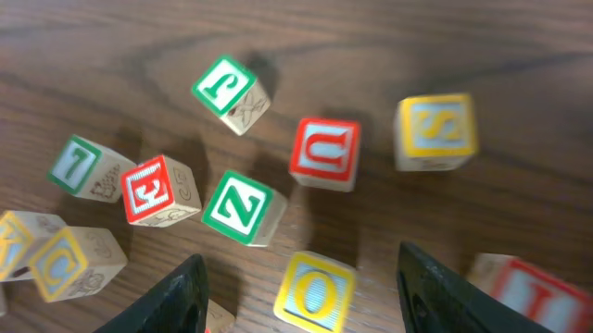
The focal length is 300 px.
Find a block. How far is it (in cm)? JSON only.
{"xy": [318, 287], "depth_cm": 13.0}
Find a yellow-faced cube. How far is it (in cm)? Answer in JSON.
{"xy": [79, 260], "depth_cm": 15.8}
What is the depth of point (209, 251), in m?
0.176
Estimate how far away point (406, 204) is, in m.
0.161
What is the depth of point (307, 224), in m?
0.169
